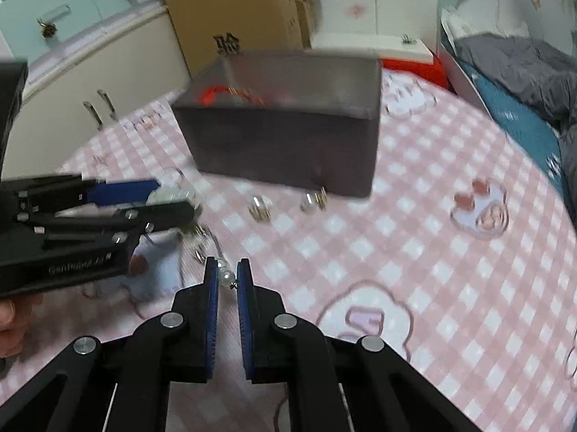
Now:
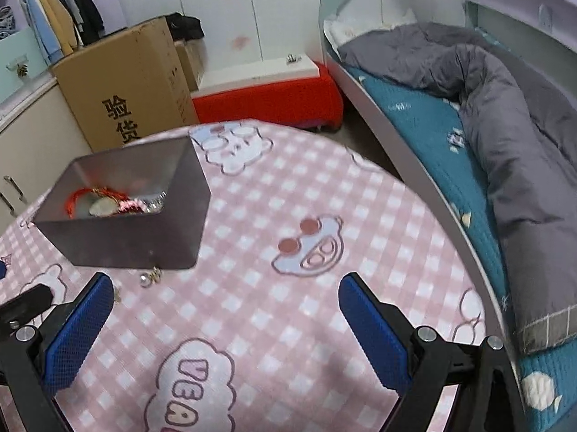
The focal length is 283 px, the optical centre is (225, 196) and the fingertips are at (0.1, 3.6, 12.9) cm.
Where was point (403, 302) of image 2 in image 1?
[550, 286]
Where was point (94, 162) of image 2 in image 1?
[243, 64]
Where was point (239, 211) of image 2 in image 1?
[412, 153]
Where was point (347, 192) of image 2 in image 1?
[506, 166]
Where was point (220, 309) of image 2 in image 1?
[400, 252]
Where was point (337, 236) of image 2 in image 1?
[503, 205]
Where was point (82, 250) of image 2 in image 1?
[216, 157]
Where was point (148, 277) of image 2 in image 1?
[314, 199]
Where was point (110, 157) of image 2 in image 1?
[262, 64]
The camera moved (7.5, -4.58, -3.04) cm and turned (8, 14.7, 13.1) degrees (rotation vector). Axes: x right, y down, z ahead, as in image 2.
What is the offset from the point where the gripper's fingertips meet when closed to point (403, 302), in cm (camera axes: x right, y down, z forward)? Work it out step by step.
In image 1: (550, 286)
Lens distortion: too large to triangulate
Depth: about 15.3 cm
Right of the camera: about 12.1 cm
Down from the camera: about 7.1 cm
Offset = (right, down, depth) - fingertips = (12.1, 7.1, 15.3) - (0.1, 3.6, 12.9) = (12.0, 3.5, 2.4) cm
Between the fingers? no
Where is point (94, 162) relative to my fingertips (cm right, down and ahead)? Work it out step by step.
In image 1: (243, 64)
Lens distortion: too large to triangulate
Depth: about 26.9 cm
Right of the camera: about -13.5 cm
Down from the camera: about -3.5 cm
Offset = (right, down, depth) - fingertips = (-13.5, -3.5, 26.9) - (0.1, 3.6, 12.9) = (-13.6, -7.1, 14.0) cm
Between the fingers? no
